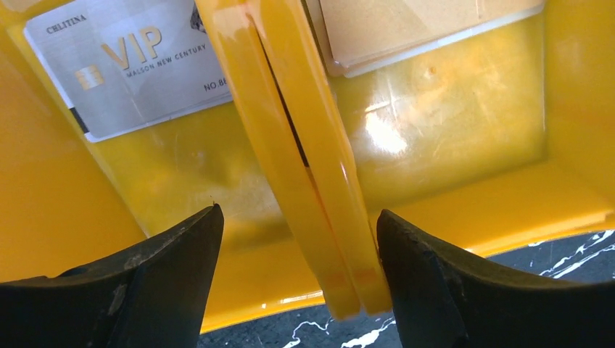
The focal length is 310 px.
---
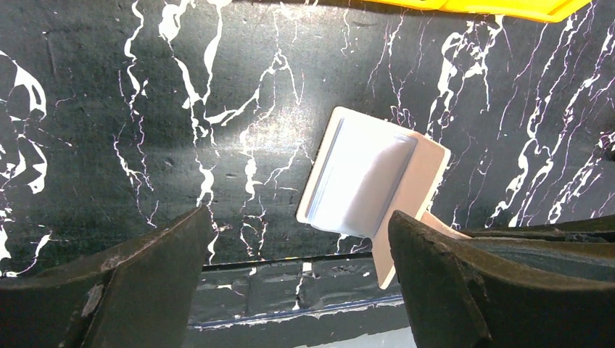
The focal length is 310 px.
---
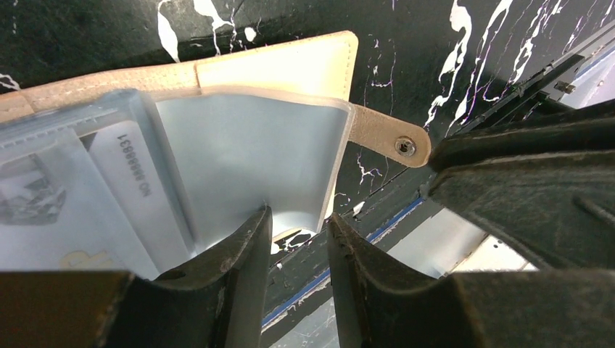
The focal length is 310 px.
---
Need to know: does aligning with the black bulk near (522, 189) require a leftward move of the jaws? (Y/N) N.
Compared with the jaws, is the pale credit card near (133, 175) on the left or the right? Left.
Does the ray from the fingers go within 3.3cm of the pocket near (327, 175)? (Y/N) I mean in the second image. N.
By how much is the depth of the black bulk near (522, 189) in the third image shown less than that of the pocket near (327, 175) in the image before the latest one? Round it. 18cm.
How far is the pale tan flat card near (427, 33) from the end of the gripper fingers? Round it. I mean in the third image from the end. 10cm.
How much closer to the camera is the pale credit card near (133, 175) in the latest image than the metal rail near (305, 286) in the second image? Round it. 22cm.
